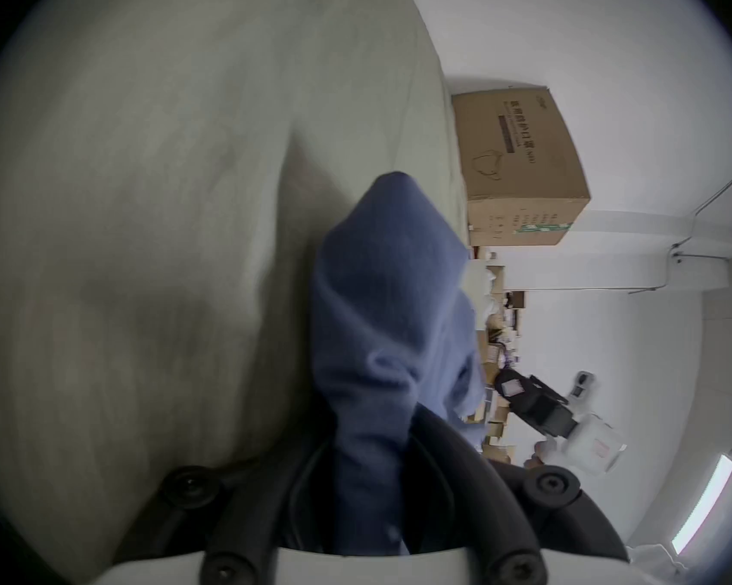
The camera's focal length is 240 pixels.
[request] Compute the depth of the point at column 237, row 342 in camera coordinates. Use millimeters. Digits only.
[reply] 62
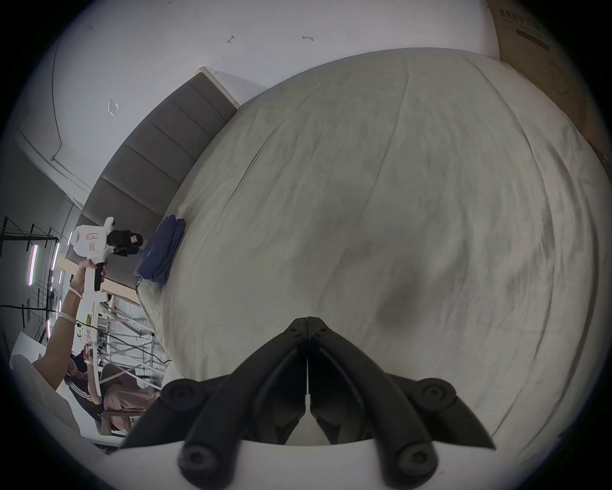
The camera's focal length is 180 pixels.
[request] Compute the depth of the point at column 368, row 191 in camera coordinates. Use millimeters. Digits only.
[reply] 183
